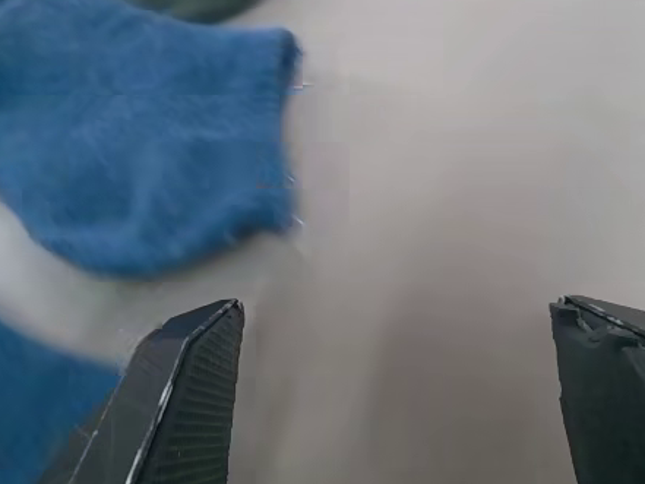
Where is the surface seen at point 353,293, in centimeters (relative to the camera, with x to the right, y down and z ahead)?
(0.7, 1.1, 12.5)

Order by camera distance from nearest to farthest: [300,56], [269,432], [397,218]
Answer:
[269,432], [397,218], [300,56]

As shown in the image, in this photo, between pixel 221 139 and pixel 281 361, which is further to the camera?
pixel 221 139

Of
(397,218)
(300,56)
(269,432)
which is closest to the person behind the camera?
(269,432)

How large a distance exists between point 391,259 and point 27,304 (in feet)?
0.29

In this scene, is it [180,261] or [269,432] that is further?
[180,261]

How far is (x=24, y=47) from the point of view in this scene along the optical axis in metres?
0.19

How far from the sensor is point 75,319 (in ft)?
0.44

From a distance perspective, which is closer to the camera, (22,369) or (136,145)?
(22,369)

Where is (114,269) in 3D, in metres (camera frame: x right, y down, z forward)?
(-0.049, 0.007, 0.138)

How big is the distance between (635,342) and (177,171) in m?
0.11

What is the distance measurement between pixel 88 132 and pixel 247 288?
72 mm

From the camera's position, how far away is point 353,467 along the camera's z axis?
0.328 feet

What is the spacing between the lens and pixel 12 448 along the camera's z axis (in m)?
0.11

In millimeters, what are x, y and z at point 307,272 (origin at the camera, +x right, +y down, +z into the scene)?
(-3, 7, 130)

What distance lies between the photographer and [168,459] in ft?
0.21

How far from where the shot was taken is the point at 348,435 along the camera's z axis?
10.5 centimetres

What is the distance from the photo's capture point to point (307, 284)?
0.13 meters

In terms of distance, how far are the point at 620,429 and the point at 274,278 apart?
0.258 ft

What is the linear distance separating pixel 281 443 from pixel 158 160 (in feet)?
0.27

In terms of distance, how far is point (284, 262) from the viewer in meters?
0.13

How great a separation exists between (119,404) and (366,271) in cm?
7.1

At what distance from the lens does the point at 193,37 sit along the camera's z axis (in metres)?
0.18
